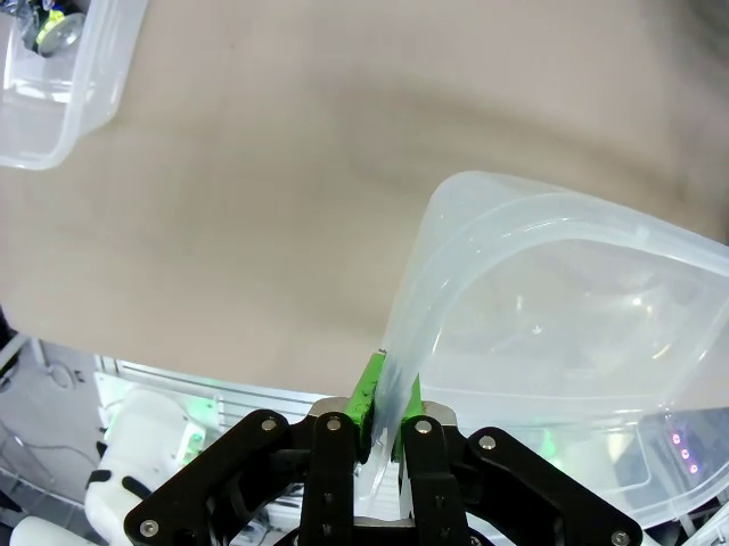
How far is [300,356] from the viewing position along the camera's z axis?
0.411 metres

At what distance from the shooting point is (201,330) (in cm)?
39.7

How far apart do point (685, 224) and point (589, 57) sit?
0.212 meters

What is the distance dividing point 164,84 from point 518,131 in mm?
296

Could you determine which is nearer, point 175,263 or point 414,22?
point 414,22

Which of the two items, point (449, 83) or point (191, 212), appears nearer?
point (449, 83)

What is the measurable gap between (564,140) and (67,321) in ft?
1.809

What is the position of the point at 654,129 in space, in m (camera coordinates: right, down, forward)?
(0.271, -0.140, 0.301)

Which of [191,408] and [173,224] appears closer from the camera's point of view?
[173,224]

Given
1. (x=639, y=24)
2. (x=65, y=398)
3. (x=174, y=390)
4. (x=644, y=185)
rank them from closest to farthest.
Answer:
(x=639, y=24)
(x=644, y=185)
(x=174, y=390)
(x=65, y=398)

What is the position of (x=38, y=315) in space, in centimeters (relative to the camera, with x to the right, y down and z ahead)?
(-40.0, 4.5, 39.2)

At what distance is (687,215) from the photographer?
33.9 centimetres

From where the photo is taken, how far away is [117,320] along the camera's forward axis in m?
0.392

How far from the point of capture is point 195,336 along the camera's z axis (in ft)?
1.312

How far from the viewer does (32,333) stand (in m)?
0.405

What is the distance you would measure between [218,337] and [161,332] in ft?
0.217

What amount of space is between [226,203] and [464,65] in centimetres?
22.7

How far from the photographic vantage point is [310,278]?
370mm

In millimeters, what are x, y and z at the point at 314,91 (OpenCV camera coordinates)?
(-38, -145, 296)

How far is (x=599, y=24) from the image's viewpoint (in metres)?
0.261

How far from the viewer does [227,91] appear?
29.4 cm

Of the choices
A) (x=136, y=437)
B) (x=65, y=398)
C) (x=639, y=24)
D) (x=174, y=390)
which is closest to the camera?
(x=639, y=24)

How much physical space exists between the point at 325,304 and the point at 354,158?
13.8 cm
